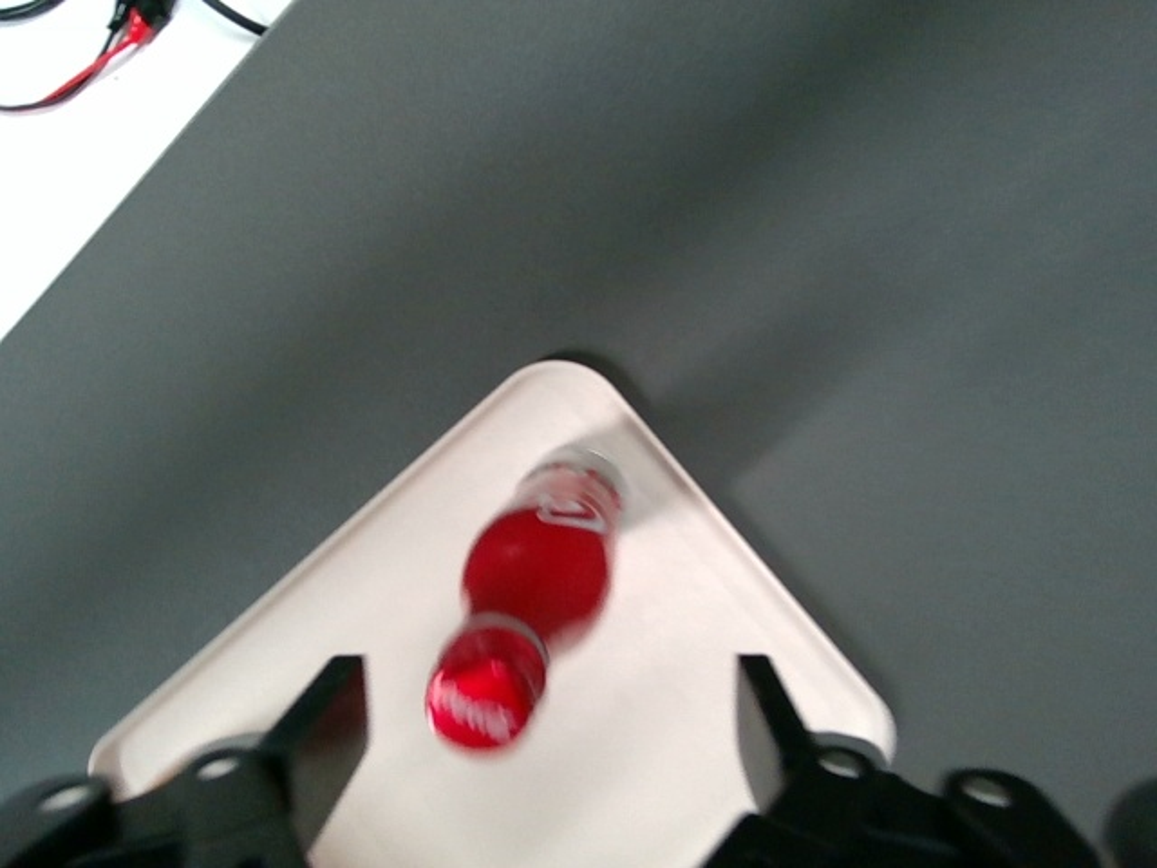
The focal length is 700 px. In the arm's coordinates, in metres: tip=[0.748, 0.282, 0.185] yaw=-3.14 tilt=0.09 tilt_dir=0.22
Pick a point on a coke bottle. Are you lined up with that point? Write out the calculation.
Coke bottle: at (530, 597)
Where the gripper would land: (573, 575)
Error right in the picture ≈ -0.011 m
Error up in the picture ≈ -0.002 m
Picture right, in the arm's axes = (cos(yaw), sin(yaw)) = (cos(-3.14), sin(-3.14)) = (-1.000, -0.002)
Picture up, in the arm's axes = (-sin(yaw), cos(yaw)) = (0.002, -1.000)
Move = error right · picture right + error up · picture up = -0.011 · (-1.000, -0.002) + (-0.002) · (0.002, -1.000) = (0.011, 0.002) m
Goal = tip + move = (0.748, 0.282) + (0.011, 0.002) = (0.759, 0.284) m
Distance to move = √(0.011² + 0.002²) = 0.011 m
Lined up (within 0.02 m)? 0.011 < 0.02, so yes
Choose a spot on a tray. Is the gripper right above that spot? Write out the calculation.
Tray: at (796, 624)
Where the gripper would land: (573, 575)
Error right in the picture ≈ 0.096 m
Error up in the picture ≈ -0.070 m
Picture right, in the arm's axes = (cos(yaw), sin(yaw)) = (cos(-3.14), sin(-3.14)) = (-1.000, -0.002)
Picture up, in the arm's axes = (-sin(yaw), cos(yaw)) = (0.002, -1.000)
Move = error right · picture right + error up · picture up = 0.096 · (-1.000, -0.002) + (-0.070) · (0.002, -1.000) = (-0.096, 0.070) m
Goal = tip + move = (0.748, 0.282) + (-0.096, 0.070) = (0.652, 0.352) m
Distance to move = √((-0.096)² + 0.070²) = 0.119 m
Lined up (within 0.02 m)? 0.119 ≥ 0.02, so no
